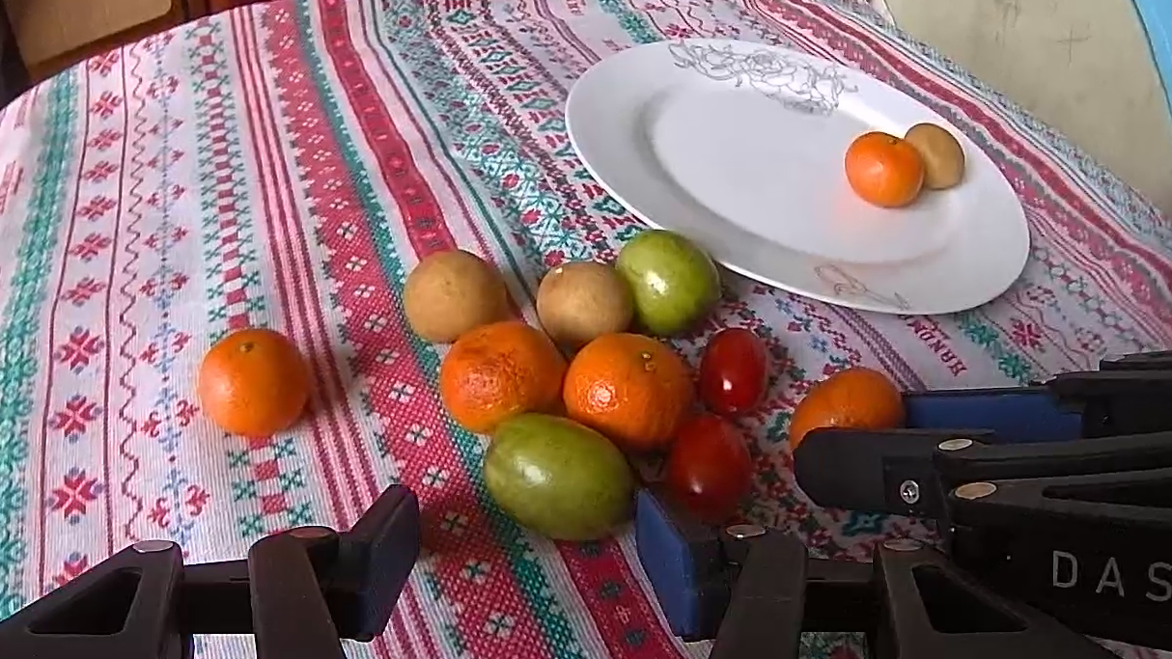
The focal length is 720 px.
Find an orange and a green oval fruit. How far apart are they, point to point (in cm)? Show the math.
Orange: pixel (627, 386), depth ~ 17.6 cm
Green oval fruit: pixel (552, 473), depth ~ 15.9 cm
Difference across the image ~ 2.6 cm
Depth difference = 17.6 - 15.9 = 1.7 cm
Total distance = sqrt(difference across the image**2 + depth difference**2) = sqrt(2.6**2 + 1.7**2) = 3.1 cm
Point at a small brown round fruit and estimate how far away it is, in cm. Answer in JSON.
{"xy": [933, 142], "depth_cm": 26.9}
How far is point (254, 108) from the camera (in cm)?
31.2
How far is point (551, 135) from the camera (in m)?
0.290
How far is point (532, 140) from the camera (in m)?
0.290
